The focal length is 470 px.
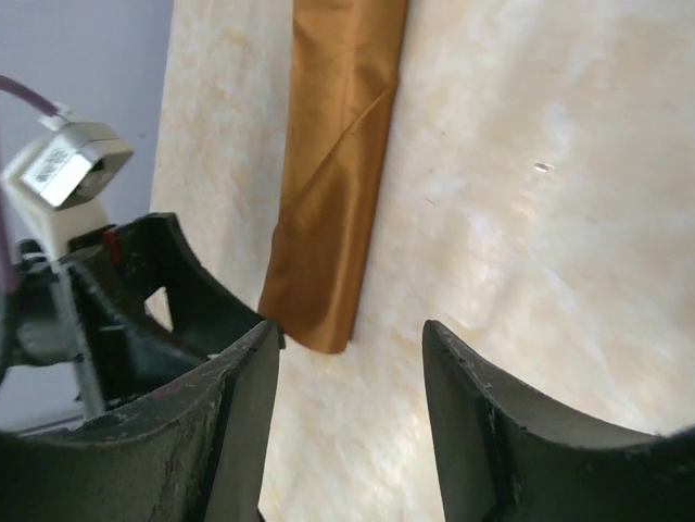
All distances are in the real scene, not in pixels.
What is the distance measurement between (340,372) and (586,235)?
196 millimetres

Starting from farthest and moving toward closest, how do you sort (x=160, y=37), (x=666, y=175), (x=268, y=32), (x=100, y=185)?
(x=160, y=37)
(x=268, y=32)
(x=100, y=185)
(x=666, y=175)

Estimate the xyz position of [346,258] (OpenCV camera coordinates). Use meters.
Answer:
(0.000, -0.002, 0.295)

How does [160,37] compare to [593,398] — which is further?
[160,37]

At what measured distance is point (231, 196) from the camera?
0.433m

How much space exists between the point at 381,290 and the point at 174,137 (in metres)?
0.348

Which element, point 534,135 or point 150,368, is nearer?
point 534,135

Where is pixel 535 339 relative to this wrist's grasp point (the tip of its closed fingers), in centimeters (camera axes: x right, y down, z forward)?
(8.7, 1.5, 6.7)

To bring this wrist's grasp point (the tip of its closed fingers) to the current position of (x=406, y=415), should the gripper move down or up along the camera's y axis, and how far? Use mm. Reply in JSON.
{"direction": "down", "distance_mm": 73}

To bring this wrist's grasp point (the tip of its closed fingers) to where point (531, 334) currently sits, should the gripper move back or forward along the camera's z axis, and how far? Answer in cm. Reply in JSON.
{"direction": "forward", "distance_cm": 6.9}

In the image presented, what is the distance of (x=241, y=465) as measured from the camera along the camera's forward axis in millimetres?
101

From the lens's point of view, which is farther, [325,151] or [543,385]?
[325,151]

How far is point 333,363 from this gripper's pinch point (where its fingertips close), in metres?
0.196

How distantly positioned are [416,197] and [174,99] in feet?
1.199

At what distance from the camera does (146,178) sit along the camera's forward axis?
2.072ft

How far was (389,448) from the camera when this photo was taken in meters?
0.301

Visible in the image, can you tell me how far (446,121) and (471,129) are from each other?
17mm

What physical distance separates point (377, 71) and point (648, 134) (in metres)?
0.145

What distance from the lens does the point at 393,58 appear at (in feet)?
0.856

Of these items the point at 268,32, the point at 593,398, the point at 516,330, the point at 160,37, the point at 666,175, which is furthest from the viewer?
the point at 160,37

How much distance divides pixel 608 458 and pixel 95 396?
0.248 metres

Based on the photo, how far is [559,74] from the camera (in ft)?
0.645

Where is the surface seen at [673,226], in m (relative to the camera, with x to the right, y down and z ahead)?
(0.122, -0.013, 0.169)

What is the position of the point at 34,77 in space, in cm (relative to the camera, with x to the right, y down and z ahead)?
(-33.4, -19.6, 50.9)

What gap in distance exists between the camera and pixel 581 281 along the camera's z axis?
19.8cm

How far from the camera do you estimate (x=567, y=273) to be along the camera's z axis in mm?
202

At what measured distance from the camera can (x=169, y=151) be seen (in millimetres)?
537
